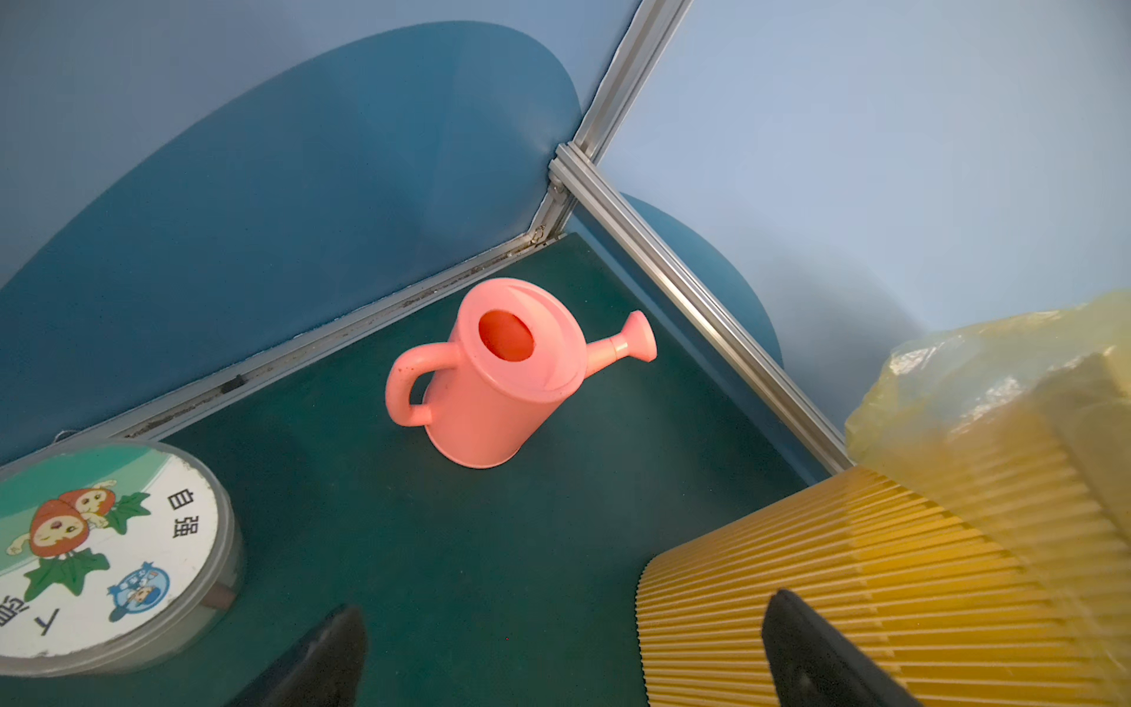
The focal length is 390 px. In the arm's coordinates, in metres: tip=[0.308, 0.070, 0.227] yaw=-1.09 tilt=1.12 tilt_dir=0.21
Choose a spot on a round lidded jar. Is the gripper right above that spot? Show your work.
Round lidded jar: pixel (103, 551)
Going straight down, the gripper lands at: (387, 653)
Error right in the image: about -0.127 m
Error up in the image: about 0.028 m
Image right, in the arm's axes = (cos(yaw), sin(yaw)) = (cos(-1.09), sin(-1.09)) = (0.462, -0.887)
Image up, in the arm's axes = (-sin(yaw), cos(yaw)) = (0.887, 0.462)
Move = error right * image right + error up * image up = -0.127 * (0.462, -0.887) + 0.028 * (0.887, 0.462) = (-0.034, 0.126) m
Goal = tip + move = (0.308, 0.070) + (-0.034, 0.126) = (0.274, 0.196) m
Length of the move = sqrt((-0.034)^2 + 0.126^2) = 0.131 m
Lined up (within 0.02 m)? 0.131 >= 0.02, so no
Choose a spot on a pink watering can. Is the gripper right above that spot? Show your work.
Pink watering can: pixel (508, 379)
Going straight down, the gripper lands at: (387, 653)
Error right in the image: about 0.024 m
Error up in the image: about 0.133 m
Image right, in the arm's axes = (cos(yaw), sin(yaw)) = (cos(-1.09), sin(-1.09)) = (0.462, -0.887)
Image up, in the arm's axes = (-sin(yaw), cos(yaw)) = (0.887, 0.462)
Move = error right * image right + error up * image up = 0.024 * (0.462, -0.887) + 0.133 * (0.887, 0.462) = (0.129, 0.040) m
Goal = tip + move = (0.308, 0.070) + (0.129, 0.040) = (0.437, 0.110) m
Length of the move = sqrt(0.129^2 + 0.040^2) = 0.135 m
Lined up (within 0.02 m)? 0.135 >= 0.02, so no
